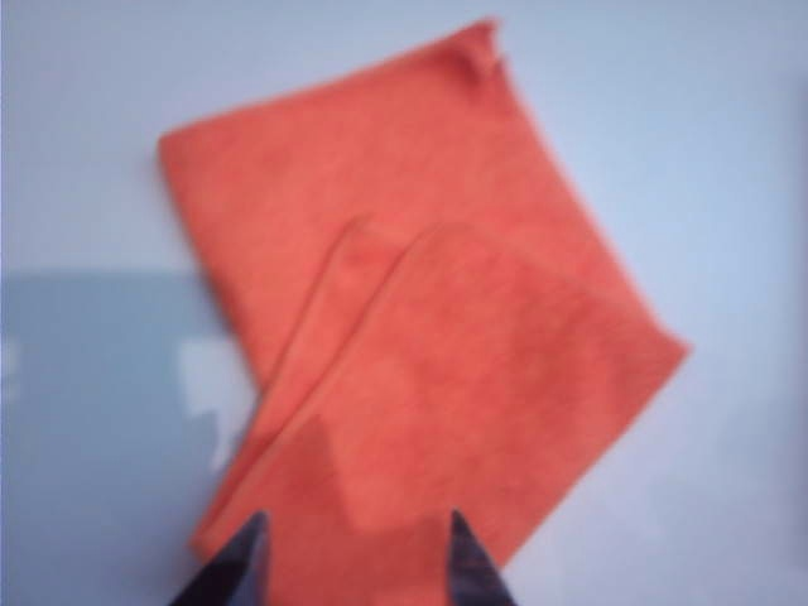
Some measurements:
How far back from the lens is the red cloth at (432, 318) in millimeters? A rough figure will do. 215 millimetres
